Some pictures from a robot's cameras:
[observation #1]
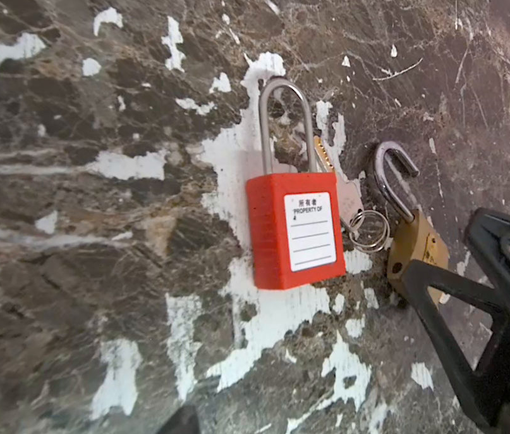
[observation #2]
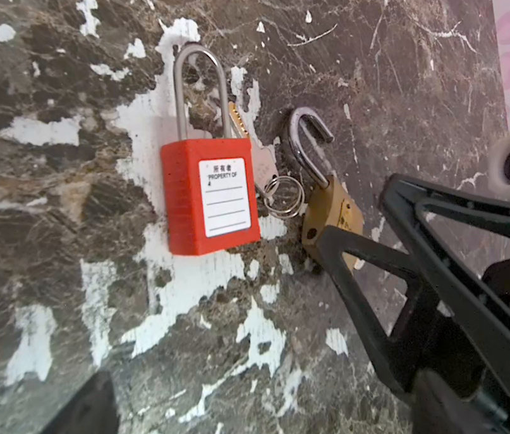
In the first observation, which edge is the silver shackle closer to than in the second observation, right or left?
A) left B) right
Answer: B
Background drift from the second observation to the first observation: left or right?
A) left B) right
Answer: B
